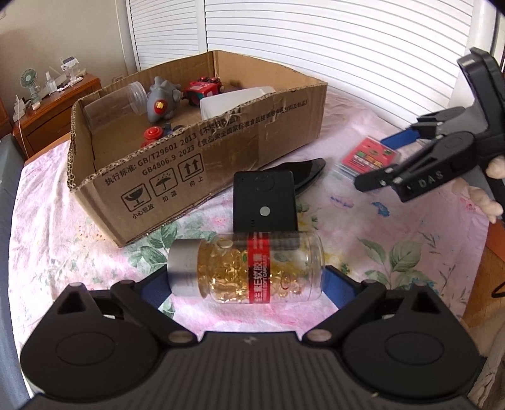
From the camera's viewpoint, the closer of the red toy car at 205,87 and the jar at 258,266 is the jar.
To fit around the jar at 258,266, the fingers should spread 41mm.
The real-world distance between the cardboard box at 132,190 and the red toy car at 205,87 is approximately 205mm.
